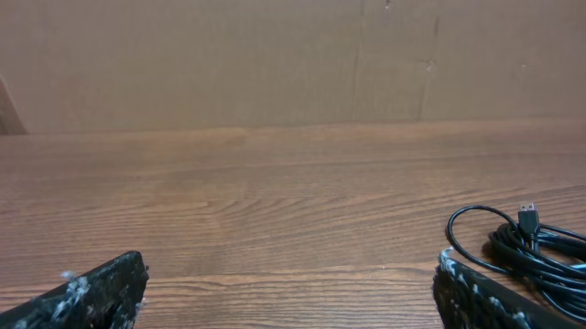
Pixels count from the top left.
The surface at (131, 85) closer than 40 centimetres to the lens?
No
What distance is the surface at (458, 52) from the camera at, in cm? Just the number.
57.3
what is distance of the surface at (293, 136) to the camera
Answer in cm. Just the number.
57.3
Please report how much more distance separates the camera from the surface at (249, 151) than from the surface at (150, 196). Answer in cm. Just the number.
11.4
